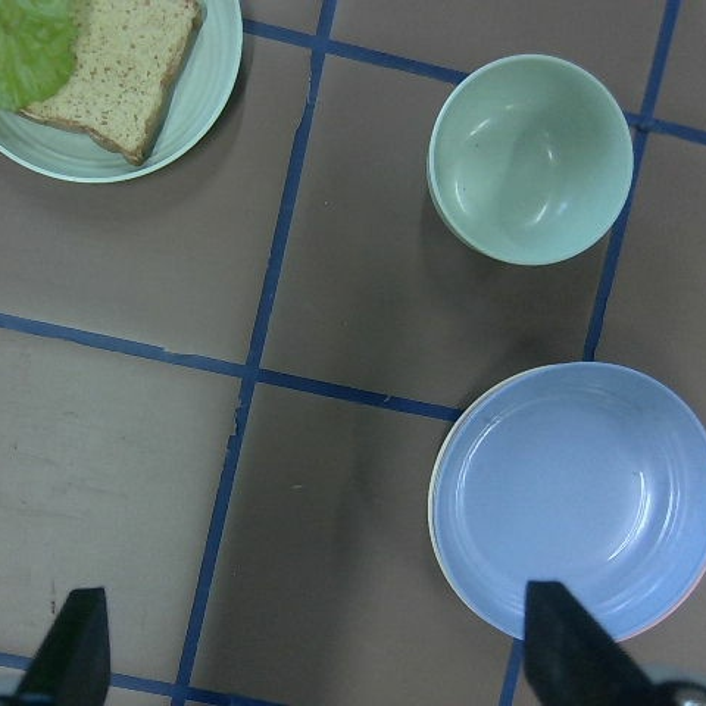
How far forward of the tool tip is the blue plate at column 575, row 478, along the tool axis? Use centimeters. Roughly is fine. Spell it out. Thirty-three centimetres
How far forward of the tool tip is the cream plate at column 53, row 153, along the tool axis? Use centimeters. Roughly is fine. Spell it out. Thirty-three centimetres
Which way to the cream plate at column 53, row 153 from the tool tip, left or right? Left
